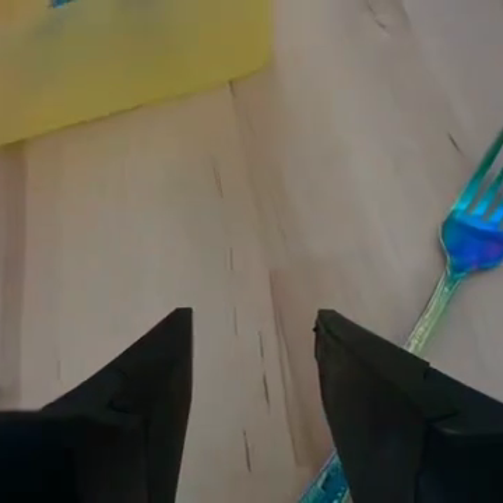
Input: Looking at this photo's reflection in a mirror, which side of the picture is the teal iridescent fork @ (489, 215) on, left or right?
Output: left
Input: Would you need to add to the teal iridescent fork @ (489, 215)'s x-coordinate to reach the centre's x?
Output: no
